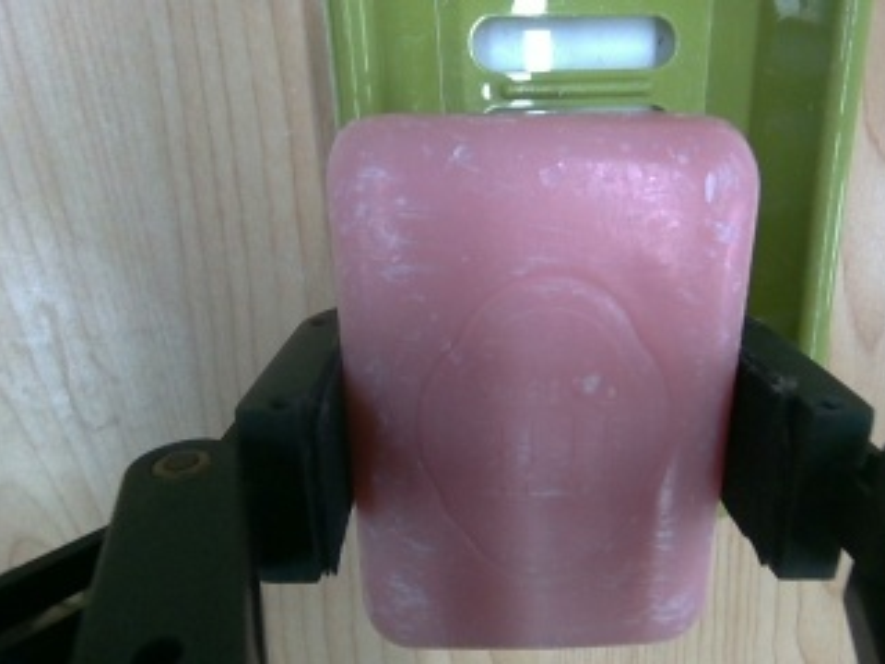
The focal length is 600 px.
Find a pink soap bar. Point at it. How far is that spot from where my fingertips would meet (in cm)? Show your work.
Where the fingertips would meet: at (541, 366), depth ≈ 11.2 cm
Pink soap bar: at (540, 233), depth ≈ 6.1 cm
Forward = object depth − fingertip depth = 6.1 − 11.2 = -5.1 cm
Right of the fingertips ≈ -0.4 cm
Down from the fingertips ≈ -1.6 cm
Total distance = √(forward² + right² + down²) = √((-5.1)² + (-0.4)² + (-1.6)²) = 5.4 cm
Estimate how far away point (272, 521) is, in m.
0.065
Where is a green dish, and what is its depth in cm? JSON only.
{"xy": [761, 62], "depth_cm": 11.9}
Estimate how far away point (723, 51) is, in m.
0.122
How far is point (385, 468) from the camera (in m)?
0.070
